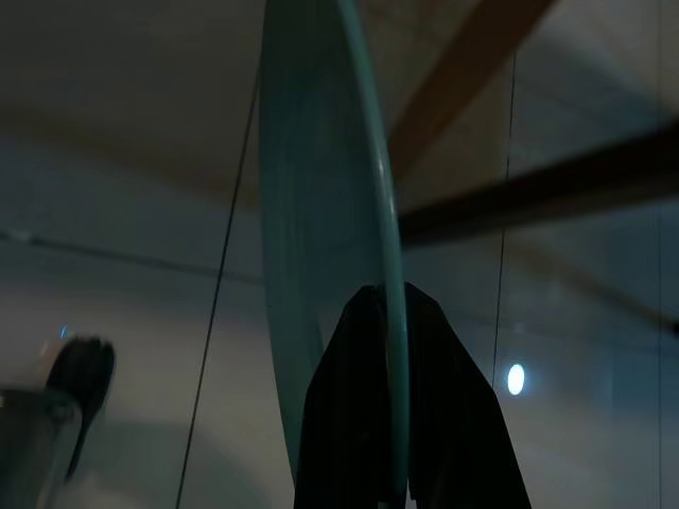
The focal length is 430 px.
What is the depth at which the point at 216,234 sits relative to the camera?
688mm

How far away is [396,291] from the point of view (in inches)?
2.94

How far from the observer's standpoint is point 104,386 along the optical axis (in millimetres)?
584

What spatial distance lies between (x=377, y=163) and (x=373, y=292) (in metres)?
0.027

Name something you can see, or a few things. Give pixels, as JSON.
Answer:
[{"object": "teal plate", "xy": [317, 243]}]

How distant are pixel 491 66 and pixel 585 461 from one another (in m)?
0.875

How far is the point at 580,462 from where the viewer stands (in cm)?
86.9

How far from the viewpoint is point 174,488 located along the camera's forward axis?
0.597m

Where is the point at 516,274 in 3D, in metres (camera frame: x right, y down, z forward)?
(0.384, 0.061, 0.929)

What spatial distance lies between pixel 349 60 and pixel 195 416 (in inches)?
25.63

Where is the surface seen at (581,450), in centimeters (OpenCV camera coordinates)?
(50.3, 42.6, 88.1)

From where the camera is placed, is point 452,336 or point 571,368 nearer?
point 452,336

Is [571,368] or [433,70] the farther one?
[571,368]

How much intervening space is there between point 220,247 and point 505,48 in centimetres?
49.9

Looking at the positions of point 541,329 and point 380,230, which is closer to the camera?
point 380,230

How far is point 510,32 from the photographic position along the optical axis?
13.11 inches

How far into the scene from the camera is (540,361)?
0.897 metres

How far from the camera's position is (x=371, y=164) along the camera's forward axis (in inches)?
2.84
